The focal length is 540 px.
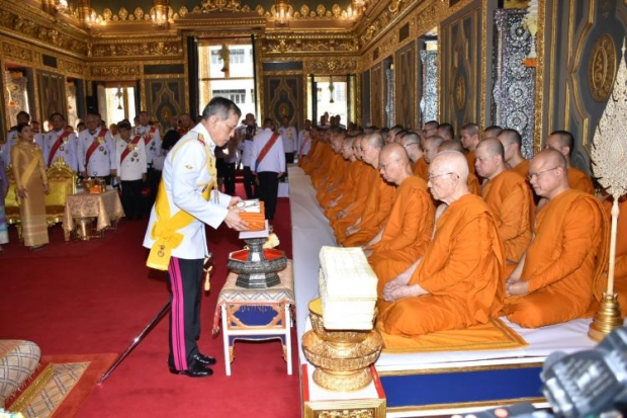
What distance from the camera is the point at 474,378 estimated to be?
278cm

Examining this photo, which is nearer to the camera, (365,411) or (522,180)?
(365,411)

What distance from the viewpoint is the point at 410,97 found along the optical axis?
11.0 meters

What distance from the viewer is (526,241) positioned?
432cm

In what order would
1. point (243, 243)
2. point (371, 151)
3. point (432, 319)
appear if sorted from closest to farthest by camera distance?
point (432, 319) → point (371, 151) → point (243, 243)

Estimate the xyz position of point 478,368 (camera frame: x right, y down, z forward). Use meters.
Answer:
(0.84, 0.82, 2.76)

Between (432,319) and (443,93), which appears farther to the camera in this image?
(443,93)

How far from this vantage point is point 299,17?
682 inches

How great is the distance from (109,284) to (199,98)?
40.2ft

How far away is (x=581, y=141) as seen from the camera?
16.7 ft

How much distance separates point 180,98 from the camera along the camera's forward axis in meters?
17.1

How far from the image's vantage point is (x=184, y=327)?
3553 mm

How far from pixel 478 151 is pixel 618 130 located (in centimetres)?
188

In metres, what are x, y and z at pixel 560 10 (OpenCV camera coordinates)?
(2.50, -2.00, 5.47)

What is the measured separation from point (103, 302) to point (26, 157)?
123 inches

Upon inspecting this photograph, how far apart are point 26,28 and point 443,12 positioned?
9.59 meters

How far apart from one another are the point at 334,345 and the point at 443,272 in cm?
99

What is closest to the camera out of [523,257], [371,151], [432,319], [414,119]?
[432,319]

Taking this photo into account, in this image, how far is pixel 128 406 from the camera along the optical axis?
332 cm

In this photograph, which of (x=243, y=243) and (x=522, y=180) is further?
(x=243, y=243)

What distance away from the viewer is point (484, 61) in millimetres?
7023

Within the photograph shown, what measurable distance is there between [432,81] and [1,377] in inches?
338

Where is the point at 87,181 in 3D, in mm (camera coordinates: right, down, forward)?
(-3456, -418, 8273)
